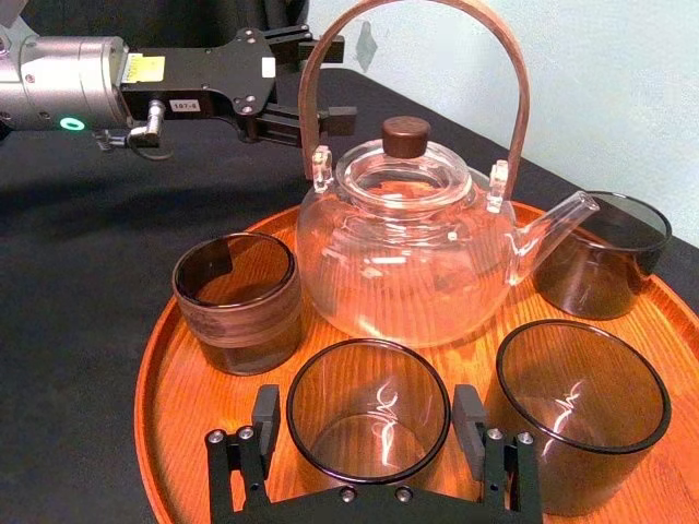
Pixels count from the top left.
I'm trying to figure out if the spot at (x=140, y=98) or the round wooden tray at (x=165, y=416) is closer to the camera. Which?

the round wooden tray at (x=165, y=416)

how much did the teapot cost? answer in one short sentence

i can't tell what it cost from the photo.

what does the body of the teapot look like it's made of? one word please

glass

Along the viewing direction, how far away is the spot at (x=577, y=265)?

26.6 centimeters

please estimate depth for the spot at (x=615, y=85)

37.3 centimeters

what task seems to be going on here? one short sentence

robot grippers seem to be handling a tea set, with one gripping a cup and another near the teapot's handle.

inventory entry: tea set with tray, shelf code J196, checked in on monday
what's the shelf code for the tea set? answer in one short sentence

the shelf code is J196.

